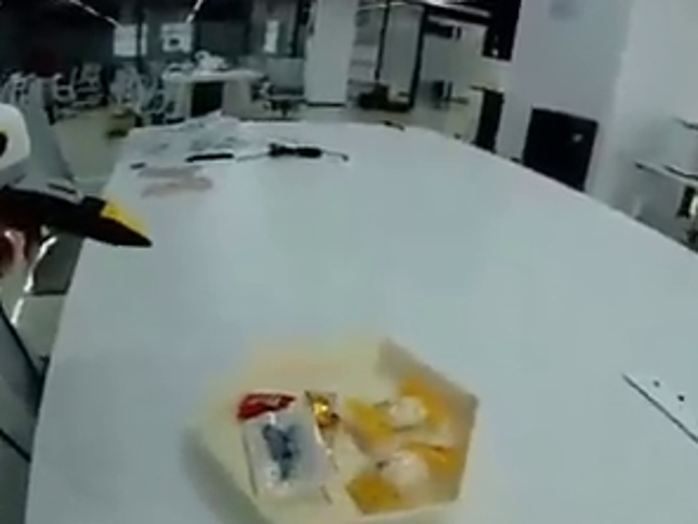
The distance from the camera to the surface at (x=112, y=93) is 6.4 meters.
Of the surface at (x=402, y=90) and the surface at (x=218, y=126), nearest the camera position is the surface at (x=218, y=126).
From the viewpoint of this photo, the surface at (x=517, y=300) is 0.6 meters away.
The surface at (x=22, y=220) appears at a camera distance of 0.4 meters.
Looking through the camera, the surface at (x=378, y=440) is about 0.3 meters away.
